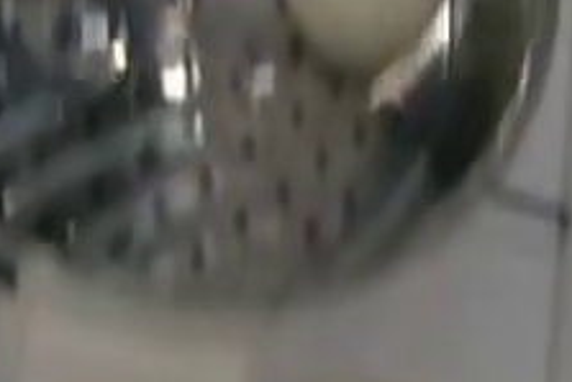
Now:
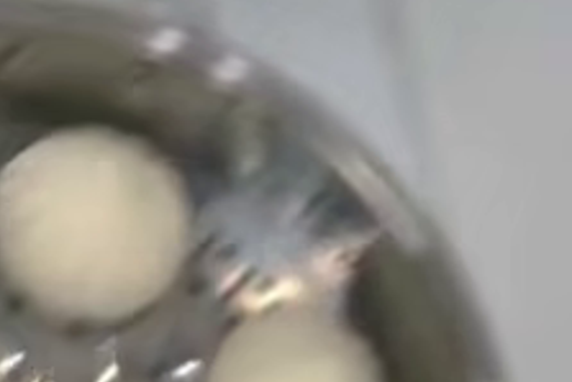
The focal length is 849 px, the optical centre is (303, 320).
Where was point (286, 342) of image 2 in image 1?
out of view
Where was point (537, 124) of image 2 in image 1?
out of view
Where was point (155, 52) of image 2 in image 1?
out of view
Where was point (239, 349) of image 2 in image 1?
out of view
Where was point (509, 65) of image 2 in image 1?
out of view
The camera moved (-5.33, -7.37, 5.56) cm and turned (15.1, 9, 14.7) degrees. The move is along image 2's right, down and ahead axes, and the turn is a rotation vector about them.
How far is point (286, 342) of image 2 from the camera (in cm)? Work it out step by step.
Match in image 1: out of view, so can't triangulate
Depth by eye: about 34.2 cm
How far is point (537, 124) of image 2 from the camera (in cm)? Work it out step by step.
Match in image 1: out of view, so can't triangulate
Depth by eye: about 61.2 cm
